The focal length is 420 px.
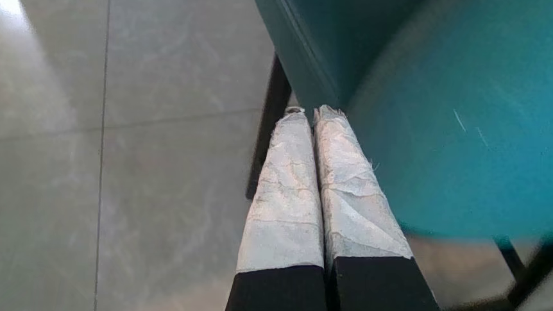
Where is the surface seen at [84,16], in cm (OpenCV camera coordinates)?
(-60.0, -43.4, 128.5)

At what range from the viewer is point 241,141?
1057 millimetres

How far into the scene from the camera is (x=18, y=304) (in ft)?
2.600

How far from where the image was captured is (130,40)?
1.238 meters

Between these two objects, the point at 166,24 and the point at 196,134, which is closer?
the point at 196,134

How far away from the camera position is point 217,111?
1106 mm

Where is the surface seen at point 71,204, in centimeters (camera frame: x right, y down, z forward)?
(-45.5, 10.9, 92.2)

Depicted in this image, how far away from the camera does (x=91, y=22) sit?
1272 millimetres

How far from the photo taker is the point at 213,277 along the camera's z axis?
33.41 inches

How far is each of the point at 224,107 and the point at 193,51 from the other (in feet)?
0.792

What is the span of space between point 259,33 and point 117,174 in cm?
61.3

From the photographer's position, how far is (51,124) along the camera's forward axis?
3.418 feet

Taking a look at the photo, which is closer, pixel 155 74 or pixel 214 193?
pixel 214 193

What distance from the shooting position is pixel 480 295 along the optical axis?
2.816ft

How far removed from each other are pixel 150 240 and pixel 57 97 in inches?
19.73

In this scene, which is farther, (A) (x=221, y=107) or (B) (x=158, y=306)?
(A) (x=221, y=107)

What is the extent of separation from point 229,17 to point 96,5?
1.409 feet
